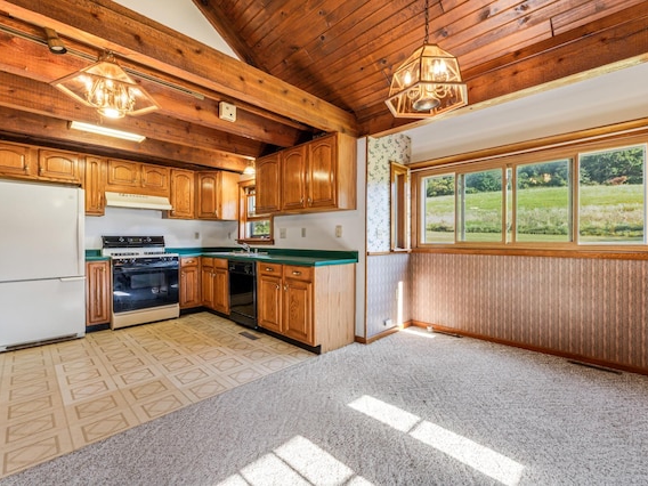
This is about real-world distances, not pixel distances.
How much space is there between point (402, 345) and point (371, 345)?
1.11ft

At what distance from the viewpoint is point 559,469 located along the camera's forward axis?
1603mm

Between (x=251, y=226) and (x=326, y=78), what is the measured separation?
2952 millimetres

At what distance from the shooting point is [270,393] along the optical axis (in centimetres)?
242

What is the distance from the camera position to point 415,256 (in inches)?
166

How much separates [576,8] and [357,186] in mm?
2203

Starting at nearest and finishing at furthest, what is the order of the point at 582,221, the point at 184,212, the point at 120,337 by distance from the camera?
the point at 582,221, the point at 120,337, the point at 184,212

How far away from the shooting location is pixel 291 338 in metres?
3.44

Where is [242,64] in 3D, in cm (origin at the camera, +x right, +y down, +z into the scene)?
(-66, -144, 256)

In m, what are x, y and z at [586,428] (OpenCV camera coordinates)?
(1.63, 1.15, 1.95)

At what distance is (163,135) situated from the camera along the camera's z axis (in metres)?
3.60

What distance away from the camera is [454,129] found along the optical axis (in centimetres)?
380

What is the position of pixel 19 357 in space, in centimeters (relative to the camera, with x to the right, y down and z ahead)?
(-301, 114, 316)

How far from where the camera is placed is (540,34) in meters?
2.27

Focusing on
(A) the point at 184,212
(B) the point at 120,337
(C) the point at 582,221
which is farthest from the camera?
(A) the point at 184,212

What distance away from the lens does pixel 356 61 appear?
2956 mm

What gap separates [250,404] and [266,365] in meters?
0.68

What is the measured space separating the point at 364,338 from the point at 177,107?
3006mm

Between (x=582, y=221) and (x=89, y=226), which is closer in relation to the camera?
(x=582, y=221)

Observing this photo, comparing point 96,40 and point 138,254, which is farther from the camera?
point 138,254

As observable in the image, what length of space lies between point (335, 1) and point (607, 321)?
366 cm

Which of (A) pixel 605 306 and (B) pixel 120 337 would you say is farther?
(B) pixel 120 337

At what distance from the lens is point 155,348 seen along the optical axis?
3.39 metres
